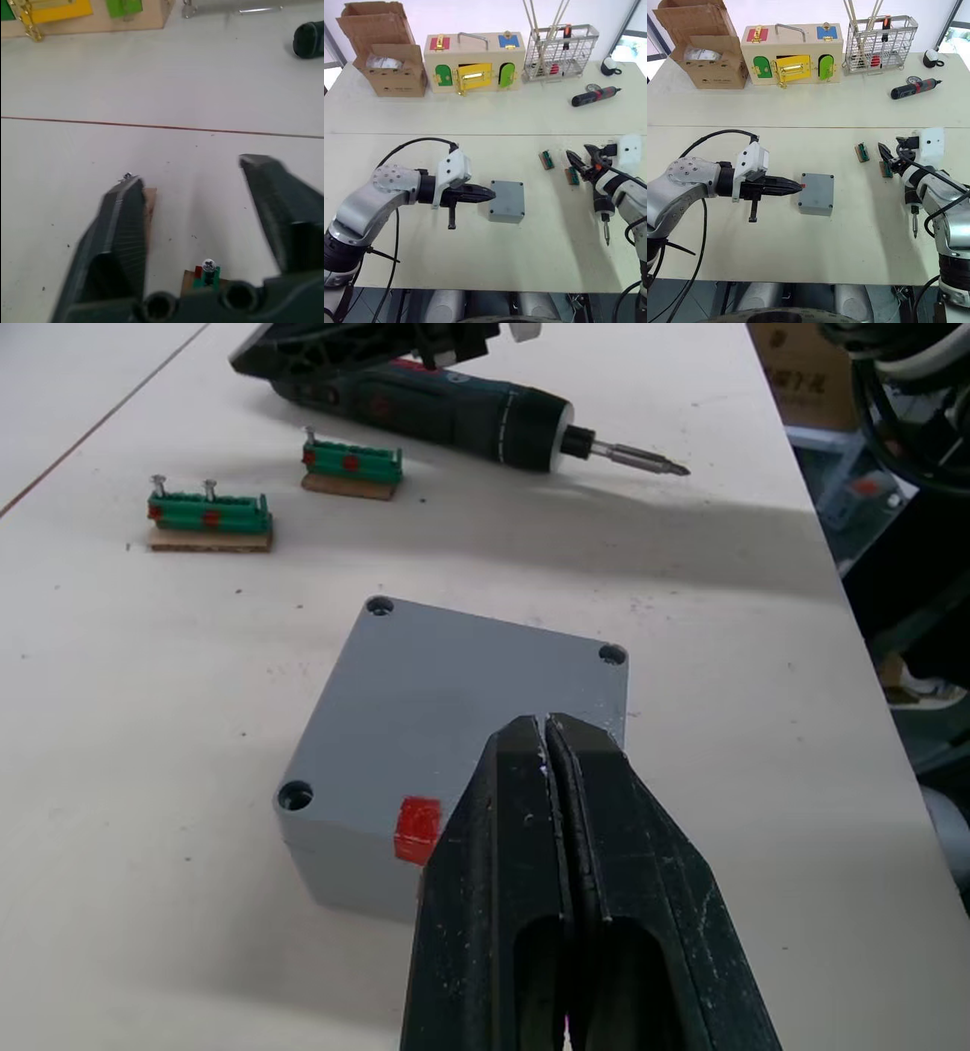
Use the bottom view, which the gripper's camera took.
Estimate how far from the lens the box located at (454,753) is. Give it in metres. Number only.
0.142
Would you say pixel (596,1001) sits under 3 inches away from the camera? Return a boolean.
true
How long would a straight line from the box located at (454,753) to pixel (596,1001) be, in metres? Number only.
0.084
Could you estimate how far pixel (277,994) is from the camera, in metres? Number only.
0.154
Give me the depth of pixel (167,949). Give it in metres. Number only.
0.158
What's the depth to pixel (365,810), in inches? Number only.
5.2
